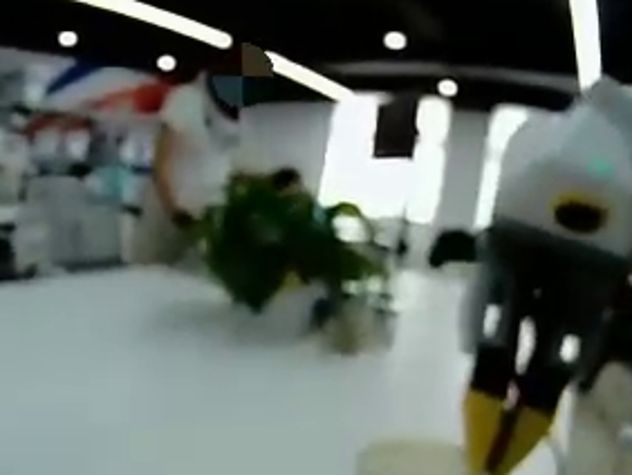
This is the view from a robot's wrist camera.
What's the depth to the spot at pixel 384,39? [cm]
458.0 cm, roughly.
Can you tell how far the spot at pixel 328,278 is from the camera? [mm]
884 mm.
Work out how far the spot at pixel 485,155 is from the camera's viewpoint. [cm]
I'd estimate 497.5 cm.
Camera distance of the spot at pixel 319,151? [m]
The camera is 5.829 m from the spot at pixel 319,151.
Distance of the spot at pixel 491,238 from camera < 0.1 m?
No
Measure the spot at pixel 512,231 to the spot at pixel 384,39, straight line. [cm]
Around 485.6 cm, point to point.
